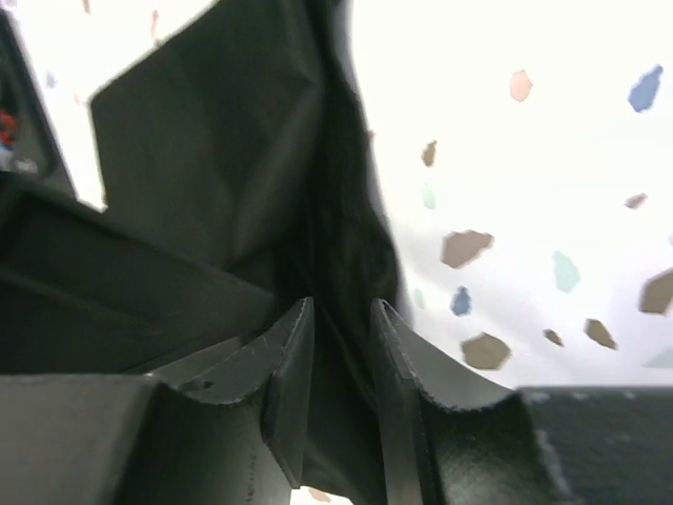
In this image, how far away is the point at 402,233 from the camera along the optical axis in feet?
0.534

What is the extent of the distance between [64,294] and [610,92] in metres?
0.153

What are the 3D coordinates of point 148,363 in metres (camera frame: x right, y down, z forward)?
(-0.056, 0.030, 0.116)

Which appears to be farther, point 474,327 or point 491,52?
point 474,327

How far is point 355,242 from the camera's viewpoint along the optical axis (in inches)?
6.70

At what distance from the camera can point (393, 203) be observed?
16.1cm

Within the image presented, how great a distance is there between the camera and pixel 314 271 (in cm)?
18.2

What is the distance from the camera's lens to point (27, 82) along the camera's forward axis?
34.7 centimetres

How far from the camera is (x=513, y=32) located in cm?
12.0

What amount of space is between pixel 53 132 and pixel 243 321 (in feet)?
1.091

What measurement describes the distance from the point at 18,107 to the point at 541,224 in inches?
17.07

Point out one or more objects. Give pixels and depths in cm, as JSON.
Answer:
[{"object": "black t-shirt", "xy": [232, 158], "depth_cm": 17.1}]

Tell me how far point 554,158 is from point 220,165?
0.126 meters

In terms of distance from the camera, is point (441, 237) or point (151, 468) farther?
point (441, 237)

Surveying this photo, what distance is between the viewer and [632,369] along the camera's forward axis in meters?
0.125

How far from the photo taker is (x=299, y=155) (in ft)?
0.534

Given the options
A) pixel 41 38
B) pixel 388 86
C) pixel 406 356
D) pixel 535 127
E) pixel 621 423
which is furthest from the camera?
pixel 41 38

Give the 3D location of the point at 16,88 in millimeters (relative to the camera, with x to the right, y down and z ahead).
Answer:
(-280, -145, 348)
